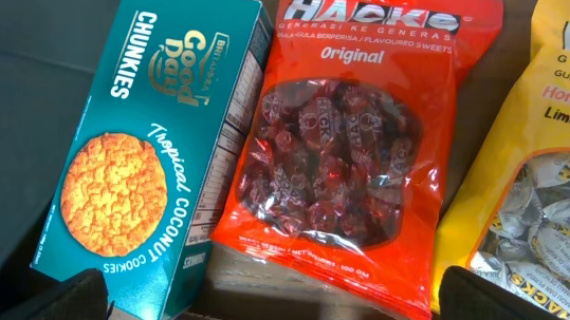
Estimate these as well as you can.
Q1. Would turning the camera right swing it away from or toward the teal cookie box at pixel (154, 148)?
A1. away from

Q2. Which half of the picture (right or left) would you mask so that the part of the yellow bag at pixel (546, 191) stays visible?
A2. left

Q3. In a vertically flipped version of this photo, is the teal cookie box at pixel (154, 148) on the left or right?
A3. left

